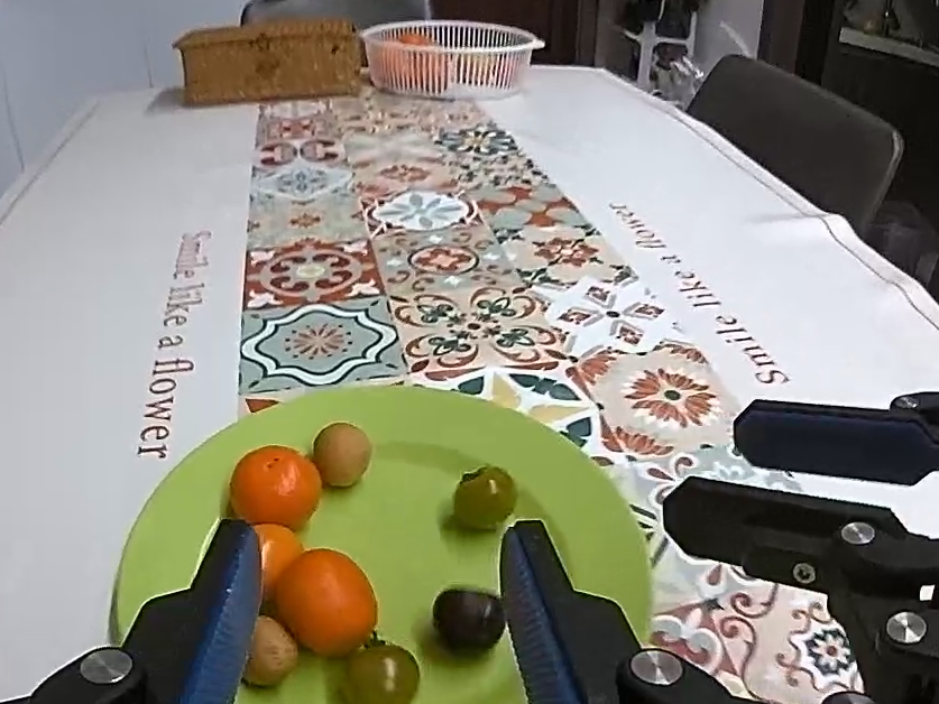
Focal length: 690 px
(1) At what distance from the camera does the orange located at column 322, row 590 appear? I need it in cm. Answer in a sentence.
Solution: Along the camera's viewing axis, the orange located at column 322, row 590 is 24.0 cm out.
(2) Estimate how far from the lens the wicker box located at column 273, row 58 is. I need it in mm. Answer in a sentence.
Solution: The range from the camera to the wicker box located at column 273, row 58 is 894 mm.
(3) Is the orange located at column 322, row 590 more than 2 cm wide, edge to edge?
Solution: Yes
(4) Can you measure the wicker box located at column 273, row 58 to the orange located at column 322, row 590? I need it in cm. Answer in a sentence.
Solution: The 3D distance between the wicker box located at column 273, row 58 and the orange located at column 322, row 590 comes to 83.8 cm.
